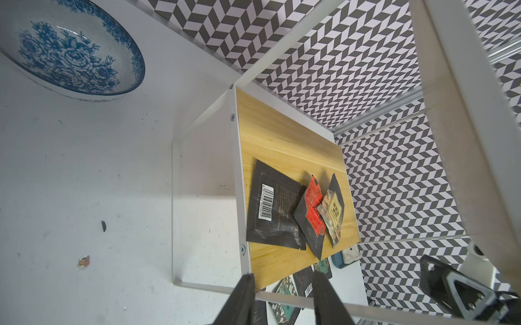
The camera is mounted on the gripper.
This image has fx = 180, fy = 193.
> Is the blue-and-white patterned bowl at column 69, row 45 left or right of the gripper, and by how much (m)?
left by 0.242 metres
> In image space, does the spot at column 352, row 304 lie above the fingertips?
no
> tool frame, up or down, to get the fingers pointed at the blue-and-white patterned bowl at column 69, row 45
up
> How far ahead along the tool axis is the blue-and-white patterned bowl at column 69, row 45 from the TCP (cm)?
19.5 centimetres
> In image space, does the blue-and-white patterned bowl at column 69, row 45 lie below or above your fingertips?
above
